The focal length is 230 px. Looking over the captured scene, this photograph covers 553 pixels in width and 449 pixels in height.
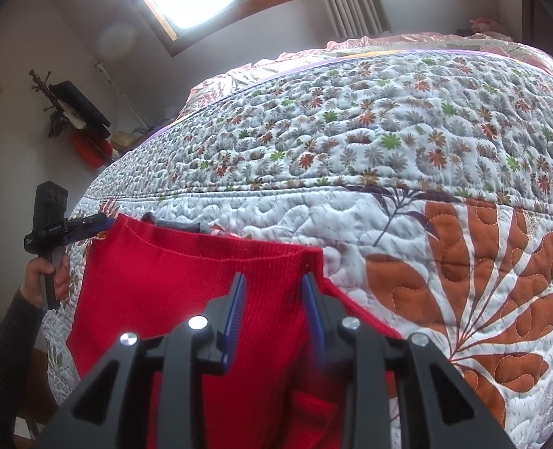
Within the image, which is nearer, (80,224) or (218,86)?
(80,224)

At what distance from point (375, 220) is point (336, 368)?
0.320 ft

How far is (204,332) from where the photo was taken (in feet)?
0.24

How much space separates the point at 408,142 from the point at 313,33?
1687mm

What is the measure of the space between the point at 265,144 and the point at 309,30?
1.63 metres

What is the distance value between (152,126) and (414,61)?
117.28 inches

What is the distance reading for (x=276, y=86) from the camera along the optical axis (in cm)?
24.4

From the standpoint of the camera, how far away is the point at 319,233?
0.503 feet

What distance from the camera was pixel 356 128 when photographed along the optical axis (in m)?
0.16

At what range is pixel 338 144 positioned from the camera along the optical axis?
16.9 centimetres

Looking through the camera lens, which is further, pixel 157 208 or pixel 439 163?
pixel 157 208

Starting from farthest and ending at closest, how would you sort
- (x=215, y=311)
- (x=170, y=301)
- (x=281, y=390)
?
(x=170, y=301), (x=281, y=390), (x=215, y=311)

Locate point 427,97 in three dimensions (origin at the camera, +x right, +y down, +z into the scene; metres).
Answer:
(0.120, -0.101, 0.135)

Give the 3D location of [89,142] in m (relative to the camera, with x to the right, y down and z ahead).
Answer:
(-1.770, -0.775, 1.570)

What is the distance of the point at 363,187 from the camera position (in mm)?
147

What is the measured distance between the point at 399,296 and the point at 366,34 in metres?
1.56

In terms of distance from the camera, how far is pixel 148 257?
0.763 feet

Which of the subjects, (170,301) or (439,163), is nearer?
(439,163)

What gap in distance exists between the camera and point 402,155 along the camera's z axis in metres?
0.14

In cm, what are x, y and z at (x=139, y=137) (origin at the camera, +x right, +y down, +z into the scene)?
(-155.4, -98.2, 218.1)

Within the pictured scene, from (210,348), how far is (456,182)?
163 millimetres

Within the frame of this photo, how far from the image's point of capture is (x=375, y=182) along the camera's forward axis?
144 mm

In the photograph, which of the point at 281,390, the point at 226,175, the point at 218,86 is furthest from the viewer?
the point at 218,86
